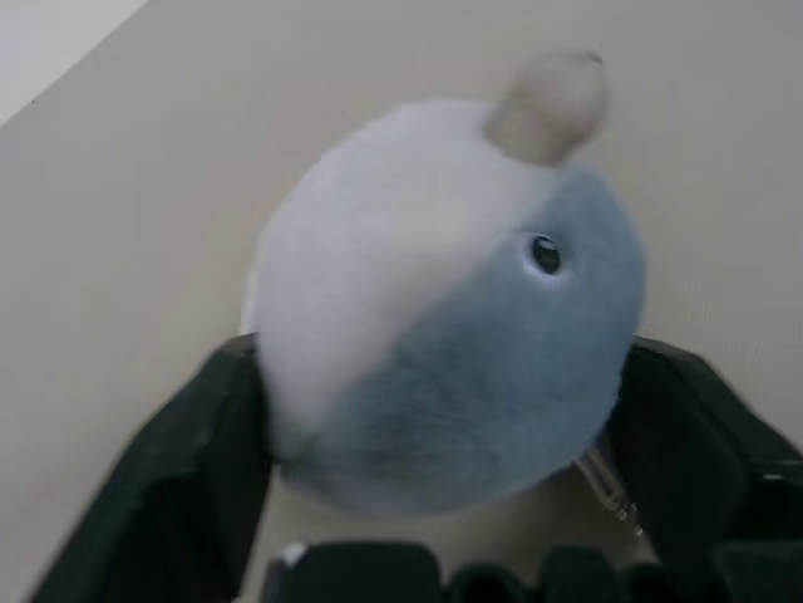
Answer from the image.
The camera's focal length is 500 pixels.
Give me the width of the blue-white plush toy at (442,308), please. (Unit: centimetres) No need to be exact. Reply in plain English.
The span of the blue-white plush toy at (442,308) from edge to edge is 7 cm.

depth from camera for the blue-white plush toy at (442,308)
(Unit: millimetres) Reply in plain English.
In camera coordinates, the blue-white plush toy at (442,308) has a depth of 68 mm.

